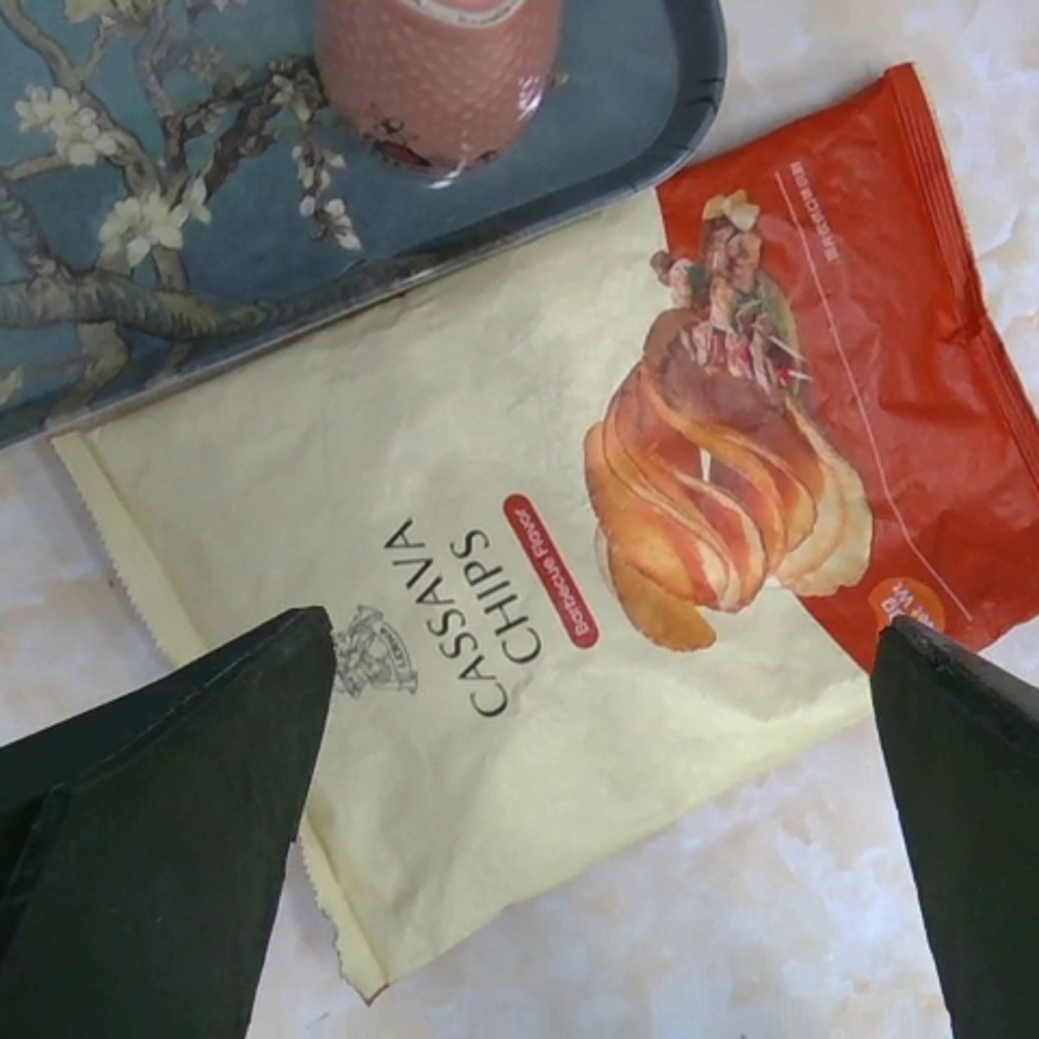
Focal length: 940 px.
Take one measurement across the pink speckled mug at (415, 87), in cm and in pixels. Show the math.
Physical span ~ 5.9 cm
Endpoints: (325, 87), (546, 87)
Span in pixels = 546 - 325 = 221 px
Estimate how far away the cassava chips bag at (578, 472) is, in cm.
29.5
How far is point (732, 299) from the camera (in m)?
0.294
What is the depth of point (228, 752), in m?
0.110
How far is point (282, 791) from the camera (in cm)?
12.8
